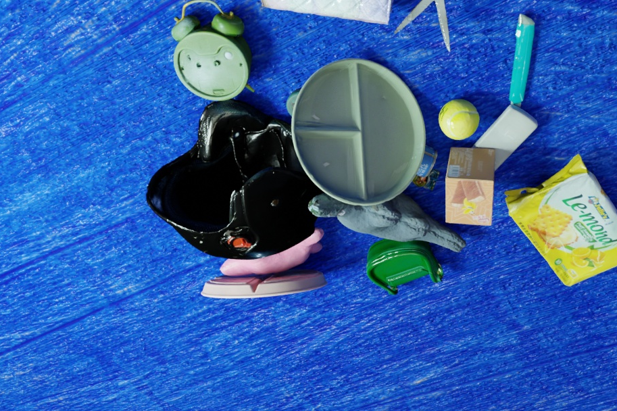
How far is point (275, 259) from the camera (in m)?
1.118
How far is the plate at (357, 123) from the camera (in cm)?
96.5
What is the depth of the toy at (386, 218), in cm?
106.7
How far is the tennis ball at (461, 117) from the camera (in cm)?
100.5
